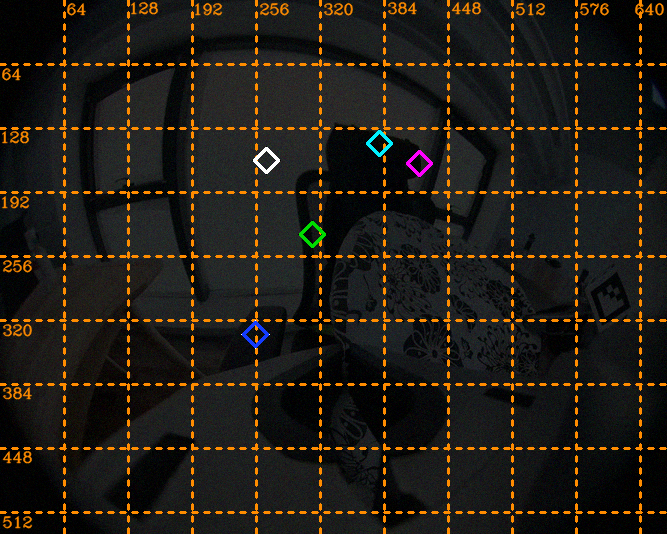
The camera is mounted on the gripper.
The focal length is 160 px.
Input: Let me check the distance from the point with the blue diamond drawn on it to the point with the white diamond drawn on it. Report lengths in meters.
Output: My estimate is 0.925 m.
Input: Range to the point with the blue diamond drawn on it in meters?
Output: About 0.235 m from the camera.
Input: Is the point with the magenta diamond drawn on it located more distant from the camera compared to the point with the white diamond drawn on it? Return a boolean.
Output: False
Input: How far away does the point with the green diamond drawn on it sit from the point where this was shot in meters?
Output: Somewhere near 0.487 m.
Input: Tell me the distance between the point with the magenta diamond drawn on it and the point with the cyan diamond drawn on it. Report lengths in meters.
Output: Looks like 0.165 m.
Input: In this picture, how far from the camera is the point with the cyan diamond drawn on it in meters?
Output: Around 0.472 m.
